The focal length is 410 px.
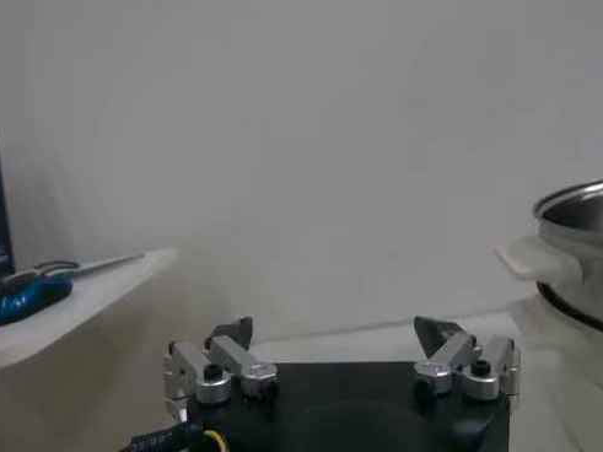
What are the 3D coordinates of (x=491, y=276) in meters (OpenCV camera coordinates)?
(0.315, 0.084, 0.660)

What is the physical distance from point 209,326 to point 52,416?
0.45 meters

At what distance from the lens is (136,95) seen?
2.338 ft

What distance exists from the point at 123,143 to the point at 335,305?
0.48 m

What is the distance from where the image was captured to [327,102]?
65.5 centimetres

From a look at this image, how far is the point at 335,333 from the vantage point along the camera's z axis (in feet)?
2.35

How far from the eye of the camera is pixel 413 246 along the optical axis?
2.208 feet

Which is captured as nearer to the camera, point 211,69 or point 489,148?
point 489,148

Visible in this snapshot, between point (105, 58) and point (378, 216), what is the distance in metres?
0.55

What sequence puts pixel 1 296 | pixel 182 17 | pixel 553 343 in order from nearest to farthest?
pixel 553 343, pixel 1 296, pixel 182 17

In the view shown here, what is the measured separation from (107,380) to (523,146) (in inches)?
35.09

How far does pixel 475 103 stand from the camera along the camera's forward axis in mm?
615

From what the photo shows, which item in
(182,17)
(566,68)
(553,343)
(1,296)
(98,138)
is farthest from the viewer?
(98,138)

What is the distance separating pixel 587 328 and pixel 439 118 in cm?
41.1

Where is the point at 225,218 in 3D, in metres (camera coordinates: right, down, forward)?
(-0.134, -0.014, 0.722)

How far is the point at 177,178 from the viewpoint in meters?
0.72

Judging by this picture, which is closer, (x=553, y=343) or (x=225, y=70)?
(x=553, y=343)

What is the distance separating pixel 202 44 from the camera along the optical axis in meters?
0.68

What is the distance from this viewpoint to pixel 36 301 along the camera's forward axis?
1.417 feet

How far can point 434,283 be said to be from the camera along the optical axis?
679 millimetres

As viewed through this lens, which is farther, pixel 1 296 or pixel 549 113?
pixel 549 113

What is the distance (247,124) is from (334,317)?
36.7 centimetres

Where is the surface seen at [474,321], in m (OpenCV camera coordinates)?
(0.282, 0.155, 0.648)
